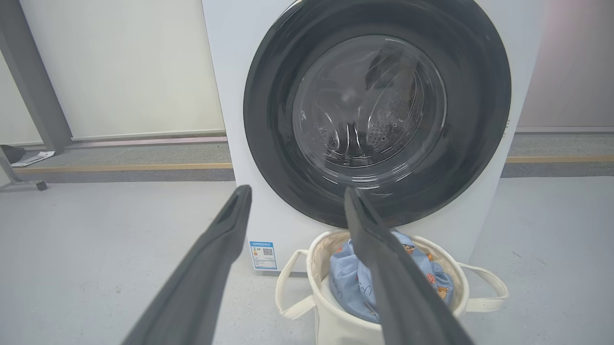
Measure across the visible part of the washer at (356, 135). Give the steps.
Physical span: about 58.7 cm
Edge pixels: (227, 135), (512, 135)
Span in the image = 512 - 227 = 285 px
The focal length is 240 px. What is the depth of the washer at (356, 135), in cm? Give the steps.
Distance = focal length * physical span / span in the image = 240 * 58.7 / 285 = 49.4 cm
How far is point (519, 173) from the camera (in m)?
1.161
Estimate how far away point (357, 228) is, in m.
0.088
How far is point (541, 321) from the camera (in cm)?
53.4
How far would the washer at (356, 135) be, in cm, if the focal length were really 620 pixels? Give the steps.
Distance = focal length * physical span / span in the image = 620 * 58.7 / 285 = 127.7 cm
